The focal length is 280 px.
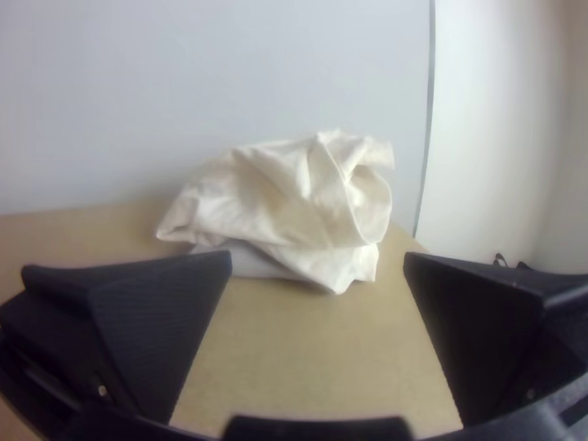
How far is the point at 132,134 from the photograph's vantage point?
57.4 cm

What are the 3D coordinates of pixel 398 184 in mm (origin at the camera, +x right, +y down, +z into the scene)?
(306, -104, 782)

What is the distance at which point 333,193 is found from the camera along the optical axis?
22.9 centimetres

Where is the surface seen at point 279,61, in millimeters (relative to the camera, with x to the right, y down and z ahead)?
(-39, -362, 571)

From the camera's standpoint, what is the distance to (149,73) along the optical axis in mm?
518

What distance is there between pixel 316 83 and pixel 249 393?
63.0 cm

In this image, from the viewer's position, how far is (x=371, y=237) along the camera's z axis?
24.3 centimetres

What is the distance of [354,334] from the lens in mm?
239

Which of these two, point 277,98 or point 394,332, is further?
point 277,98

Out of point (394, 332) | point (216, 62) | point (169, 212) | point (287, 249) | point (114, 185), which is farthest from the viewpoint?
point (114, 185)

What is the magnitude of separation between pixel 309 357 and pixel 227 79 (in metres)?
0.579

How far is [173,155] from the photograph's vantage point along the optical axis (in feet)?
2.036

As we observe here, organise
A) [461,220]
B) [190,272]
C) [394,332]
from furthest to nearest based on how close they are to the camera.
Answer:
[461,220] > [394,332] > [190,272]

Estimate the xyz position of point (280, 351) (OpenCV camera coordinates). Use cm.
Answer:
(-1.4, 11.5, 22.6)

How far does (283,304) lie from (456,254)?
0.974 m

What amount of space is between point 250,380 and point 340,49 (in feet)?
2.212

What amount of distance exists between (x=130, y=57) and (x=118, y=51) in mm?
37

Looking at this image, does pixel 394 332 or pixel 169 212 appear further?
pixel 169 212

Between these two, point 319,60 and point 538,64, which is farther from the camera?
point 538,64

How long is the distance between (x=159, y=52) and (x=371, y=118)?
0.557 metres

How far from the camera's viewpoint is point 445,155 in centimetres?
77.4

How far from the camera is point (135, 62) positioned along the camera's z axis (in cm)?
49.6

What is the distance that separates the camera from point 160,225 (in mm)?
334
